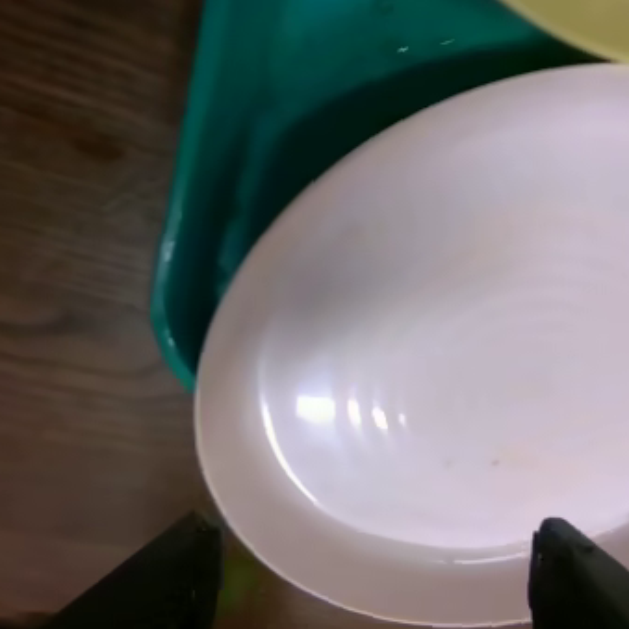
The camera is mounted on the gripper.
Distance from the claw tips to the tray near (321, 67) is estimated at 10.0 centimetres.
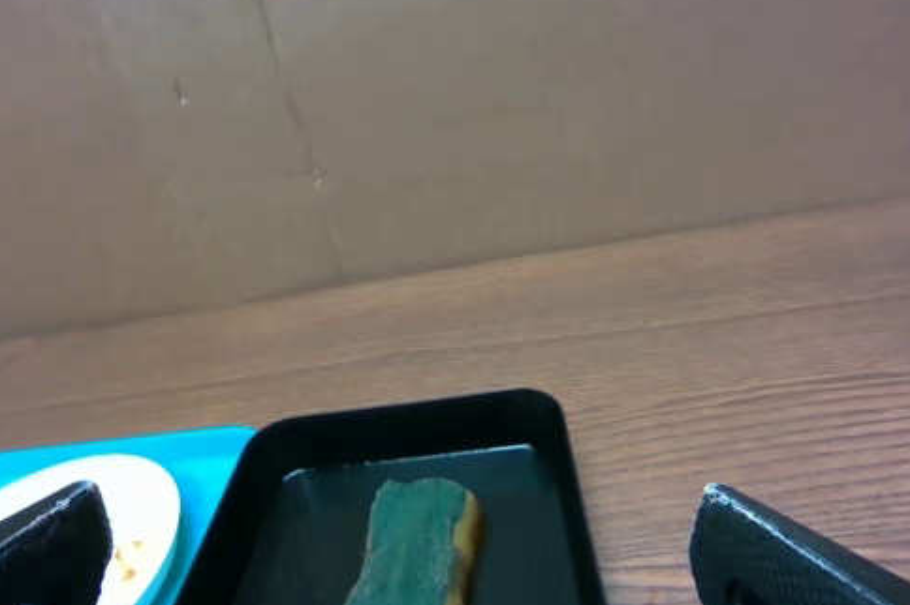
Distance from the claw tips to the sponge near (425, 513) is estimated at 21.9 centimetres.
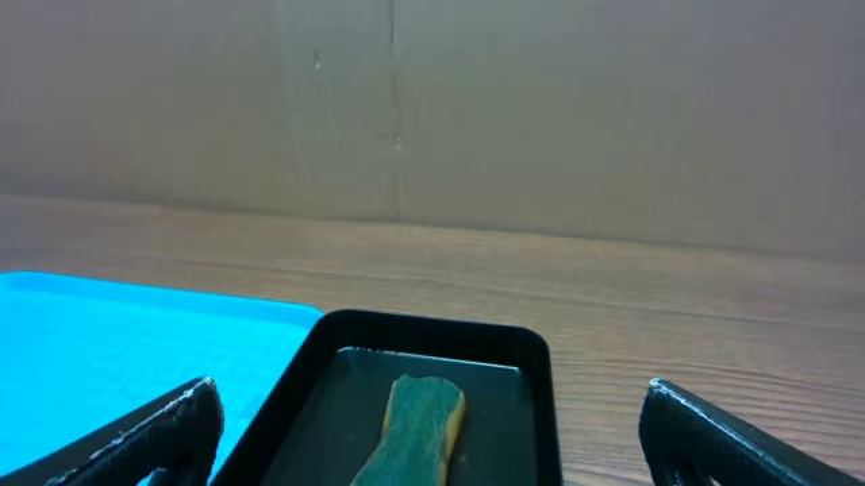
Distance from the claw tips to the black tray near (307, 443) is estimated at 23.5 centimetres.
